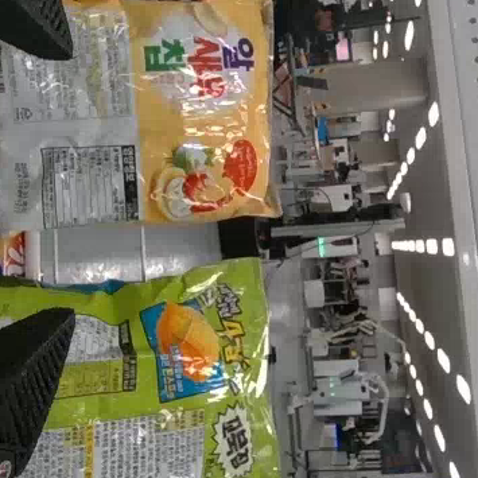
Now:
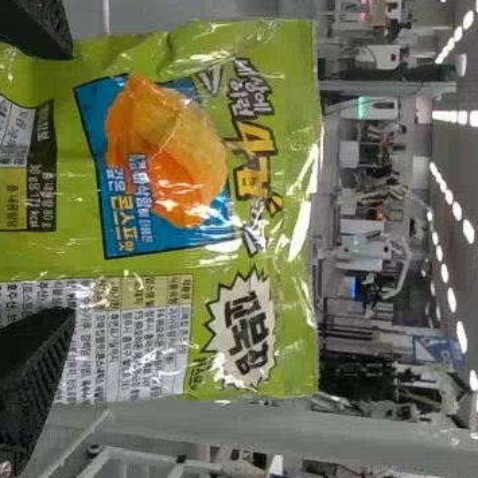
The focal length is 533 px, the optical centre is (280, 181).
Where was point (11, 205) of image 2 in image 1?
[115, 378]
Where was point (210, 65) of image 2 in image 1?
[206, 290]
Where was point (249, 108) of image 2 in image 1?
[228, 311]
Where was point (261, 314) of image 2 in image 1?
[243, 429]
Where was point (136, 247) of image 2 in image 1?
[175, 395]
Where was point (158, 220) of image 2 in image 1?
[186, 379]
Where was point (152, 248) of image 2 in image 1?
[183, 395]
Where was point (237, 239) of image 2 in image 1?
[226, 385]
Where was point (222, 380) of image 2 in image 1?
[224, 472]
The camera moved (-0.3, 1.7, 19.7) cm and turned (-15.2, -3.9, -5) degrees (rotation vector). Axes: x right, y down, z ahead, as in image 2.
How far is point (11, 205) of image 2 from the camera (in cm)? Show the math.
In image 1: (115, 378)
Lens distortion: small
Without the rotation = (115, 378) rotated by (15.2, 3.9, 5) degrees = (153, 214)
Parallax in x = 153 - 11 = 142 px
Pixels from centre = 153 - 280 = -127 px
Depth = (focal length × move right - pixels from centre × move ahead) / parallax = (533 × (-0.3) - (-127) × 19.7) / 142 = (-159.9 - (-2501.9)) / 142 = 2342 / 142 = 16.5 cm
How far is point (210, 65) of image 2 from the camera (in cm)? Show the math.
In image 1: (206, 290)
Lens distortion: small
Without the rotation = (206, 290) rotated by (15.2, 3.9, 5) degrees = (241, 142)
Parallax in y = 142 - 65 = 77 px
Pixels from centre = 142 - 181 = -39 px
Depth = (focal length × move down - pixels from centre × move ahead) / parallax = (533 × 1.7 - (-39) × 19.7) / 77 = (906.1 - (-768.3)) / 77 = 1674.4 / 77 = 21.7 cm
